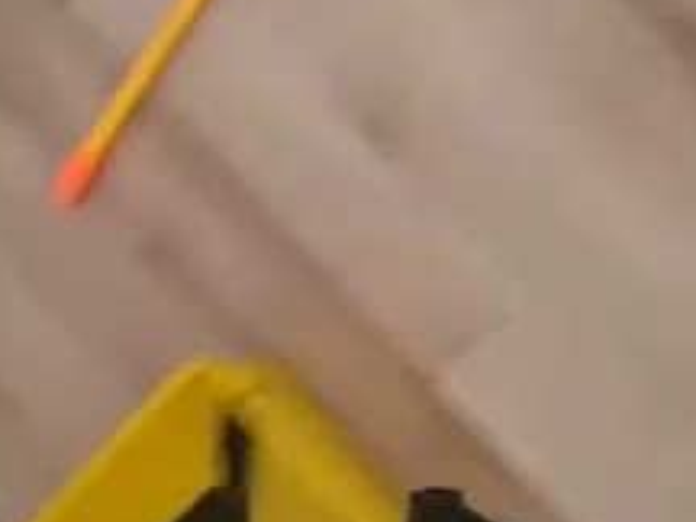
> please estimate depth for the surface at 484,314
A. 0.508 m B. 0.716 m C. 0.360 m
C.
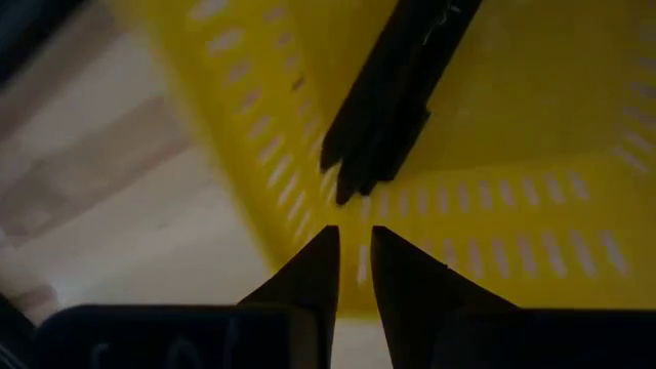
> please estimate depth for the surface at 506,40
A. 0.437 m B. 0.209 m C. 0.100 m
C.
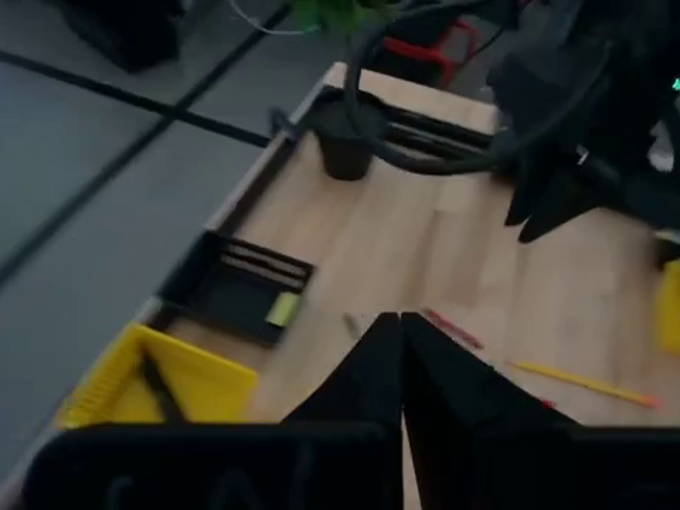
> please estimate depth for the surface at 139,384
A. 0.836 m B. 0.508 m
B.
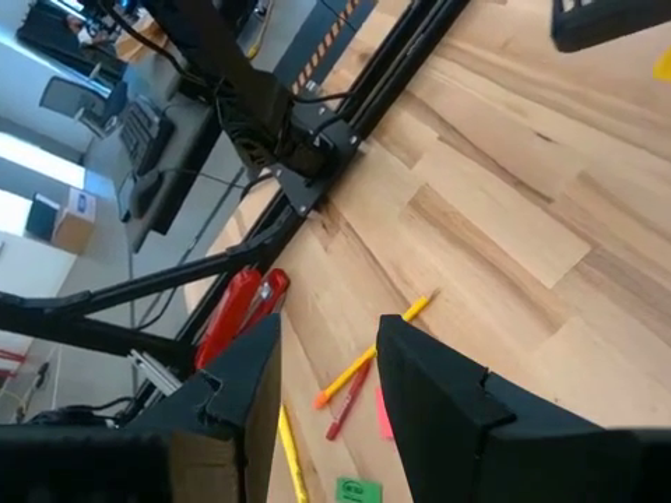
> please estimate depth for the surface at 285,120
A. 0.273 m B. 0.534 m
B.
